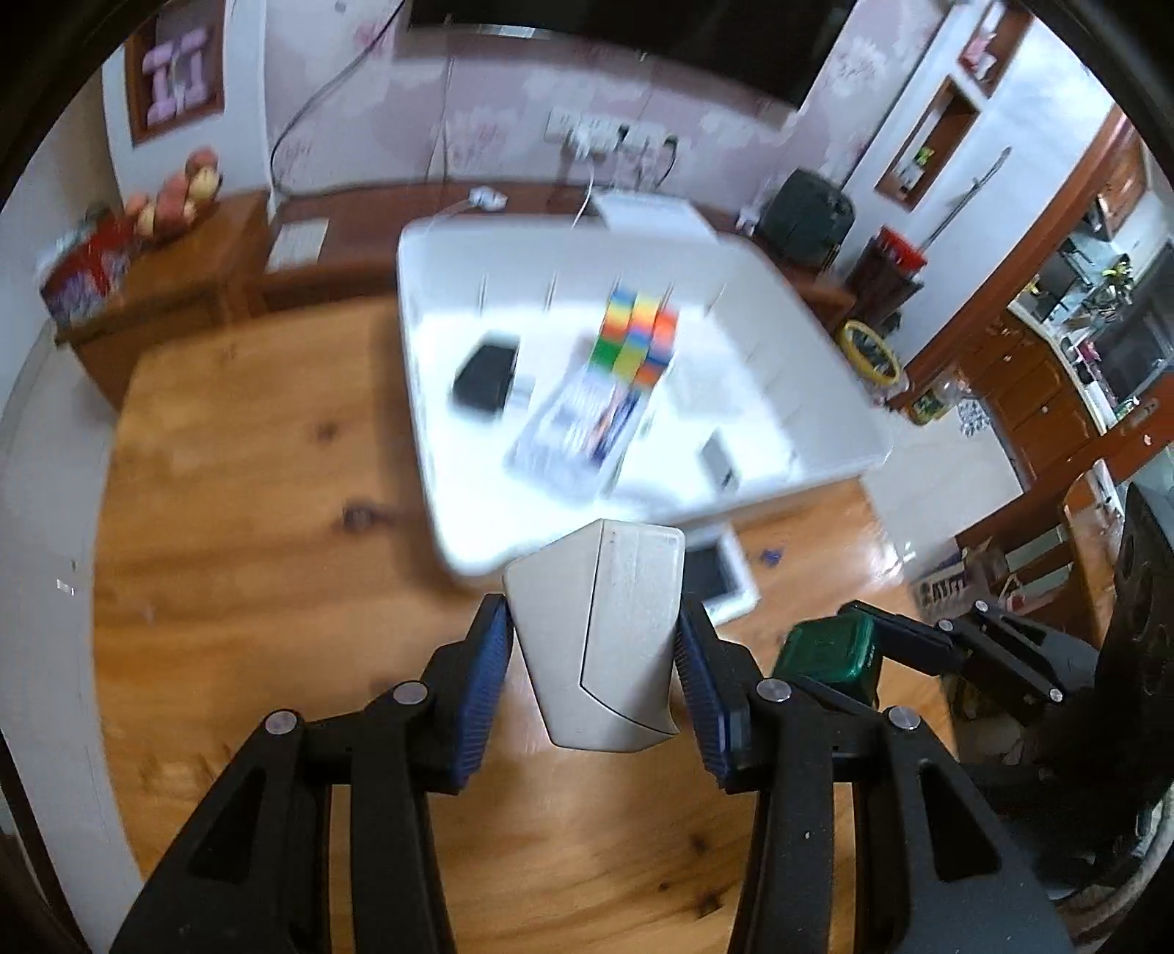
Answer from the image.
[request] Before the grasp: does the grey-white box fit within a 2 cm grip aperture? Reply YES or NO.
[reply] NO
